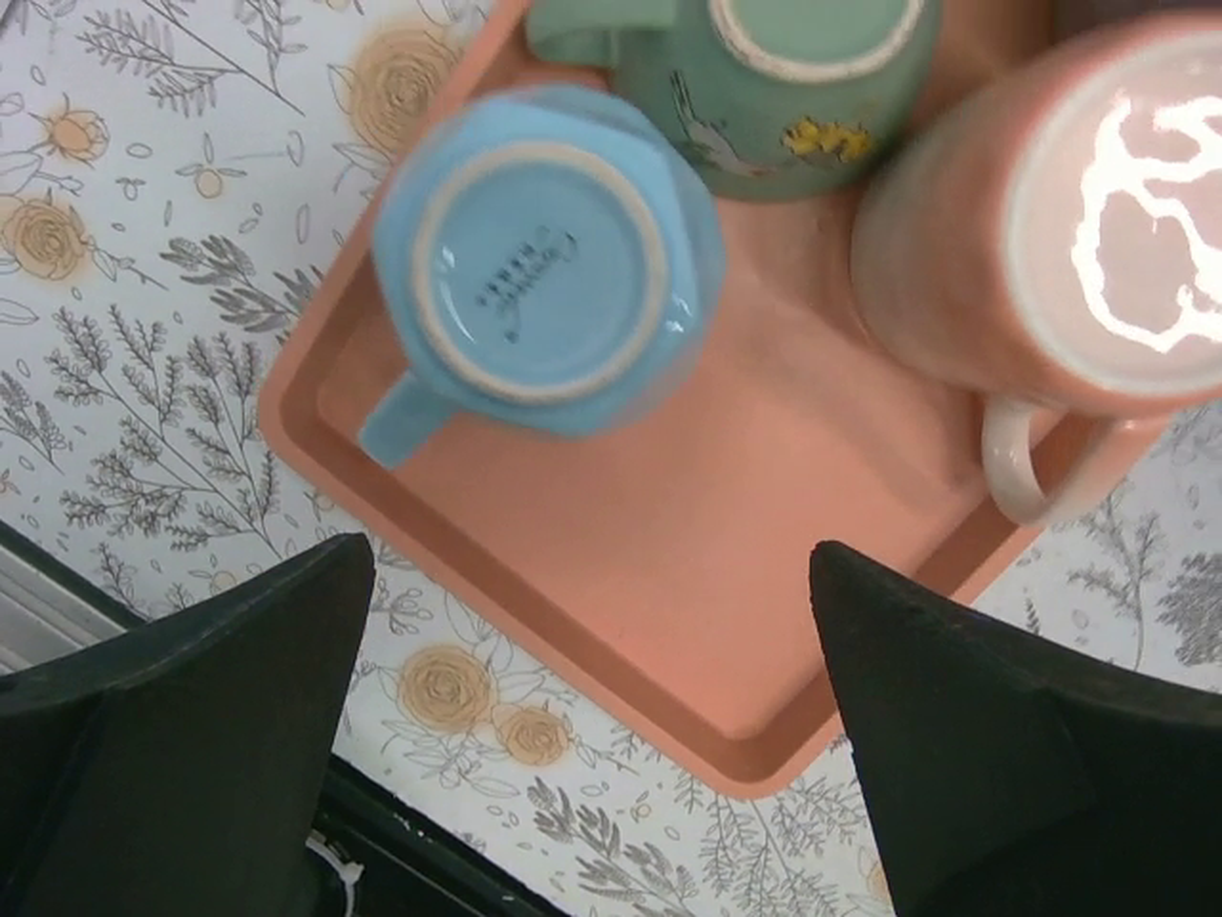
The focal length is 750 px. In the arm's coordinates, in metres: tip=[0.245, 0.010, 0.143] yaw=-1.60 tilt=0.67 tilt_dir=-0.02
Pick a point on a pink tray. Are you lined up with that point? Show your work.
Pink tray: at (638, 553)
Spot straight below the gripper: (593, 448)
Gap right in the picture: about 0.016 m
Gap up in the picture: about -0.039 m
Picture right, in the arm's axes = (cos(yaw), sin(yaw)) = (cos(-1.60), sin(-1.60)) = (-0.029, -1.000)
Picture up, in the arm's axes = (-sin(yaw), cos(yaw)) = (1.000, -0.029)
Move = gap right * picture right + gap up * picture up = 0.016 * (-0.029, -1.000) + (-0.039) * (1.000, -0.029) = (-0.039, -0.015) m
Goal = tip + move = (0.245, 0.010) + (-0.039, -0.015) = (0.206, -0.005) m
Distance to move = sqrt((-0.039)^2 + (-0.015)^2) = 0.042 m
Lined up (within 0.02 m)? 0.042 >= 0.02, so no
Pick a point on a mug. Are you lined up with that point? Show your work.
Mug: at (1037, 247)
Spot straight below the gripper: (593, 448)
Gap right in the picture: about 0.091 m
Gap up in the picture: about 0.062 m
Picture right, in the arm's axes = (cos(yaw), sin(yaw)) = (cos(-1.60), sin(-1.60)) = (-0.029, -1.000)
Picture up, in the arm's axes = (-sin(yaw), cos(yaw)) = (1.000, -0.029)
Move = gap right * picture right + gap up * picture up = 0.091 * (-0.029, -1.000) + 0.062 * (1.000, -0.029) = (0.059, -0.093) m
Goal = tip + move = (0.245, 0.010) + (0.059, -0.093) = (0.304, -0.083) m
Distance to move = sqrt(0.059^2 + (-0.093)^2) = 0.110 m
Lined up (within 0.02 m)? 0.110 >= 0.02, so no
